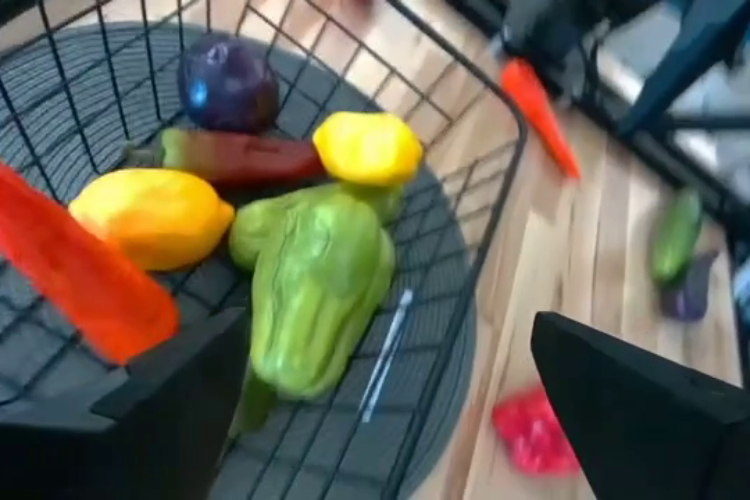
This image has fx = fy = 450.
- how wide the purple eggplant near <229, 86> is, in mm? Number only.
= 61
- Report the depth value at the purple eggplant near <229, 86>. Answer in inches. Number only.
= 10.8
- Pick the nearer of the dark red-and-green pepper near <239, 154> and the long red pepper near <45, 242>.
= long red pepper
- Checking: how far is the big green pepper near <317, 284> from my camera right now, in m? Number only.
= 0.209
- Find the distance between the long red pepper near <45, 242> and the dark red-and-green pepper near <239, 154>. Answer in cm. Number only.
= 12.5
